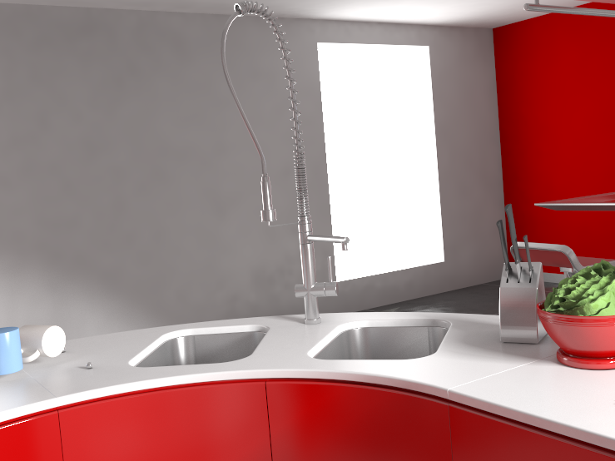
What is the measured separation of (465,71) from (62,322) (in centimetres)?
449

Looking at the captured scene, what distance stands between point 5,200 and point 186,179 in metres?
1.33

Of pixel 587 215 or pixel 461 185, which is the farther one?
pixel 461 185

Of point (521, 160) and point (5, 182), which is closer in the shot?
point (5, 182)

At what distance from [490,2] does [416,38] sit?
92 cm

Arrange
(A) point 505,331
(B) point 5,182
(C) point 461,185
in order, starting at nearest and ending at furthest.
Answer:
1. (A) point 505,331
2. (B) point 5,182
3. (C) point 461,185

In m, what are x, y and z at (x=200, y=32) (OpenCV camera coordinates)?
(-0.84, -1.56, 5.76)

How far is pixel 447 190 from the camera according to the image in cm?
723

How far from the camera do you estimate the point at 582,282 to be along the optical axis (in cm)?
154

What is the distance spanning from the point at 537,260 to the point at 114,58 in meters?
3.37

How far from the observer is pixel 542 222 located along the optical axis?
729 cm

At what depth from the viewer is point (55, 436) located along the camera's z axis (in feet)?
5.31

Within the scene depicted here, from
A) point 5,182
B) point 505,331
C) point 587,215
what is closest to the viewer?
point 505,331

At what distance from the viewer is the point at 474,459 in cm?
140

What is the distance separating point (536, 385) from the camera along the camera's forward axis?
4.64 ft

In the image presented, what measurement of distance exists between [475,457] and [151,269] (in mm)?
4473

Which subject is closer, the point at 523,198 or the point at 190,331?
the point at 190,331

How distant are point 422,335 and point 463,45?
5.78 m

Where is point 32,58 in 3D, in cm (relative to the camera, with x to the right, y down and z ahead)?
(-189, -118, 510)

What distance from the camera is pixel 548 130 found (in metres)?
7.08

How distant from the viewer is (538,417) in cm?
125

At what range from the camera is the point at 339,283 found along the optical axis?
6.55m

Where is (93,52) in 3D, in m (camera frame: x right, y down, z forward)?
(-1.54, -1.29, 5.32)
